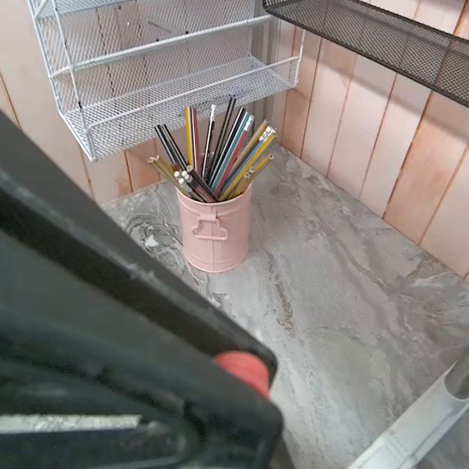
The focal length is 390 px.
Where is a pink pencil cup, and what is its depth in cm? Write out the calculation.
Location: (214, 223)
Edges: (182, 230), (250, 230)
Size in pixels = 250 − 182 = 68 px
Physical size ≈ 8.6 cm
Depth = focal length × physical size / size in pixels = 390 × 8.6 / 68 = 49.3 cm
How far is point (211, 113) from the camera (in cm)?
49.6
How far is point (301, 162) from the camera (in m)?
0.697
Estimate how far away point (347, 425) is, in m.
0.390
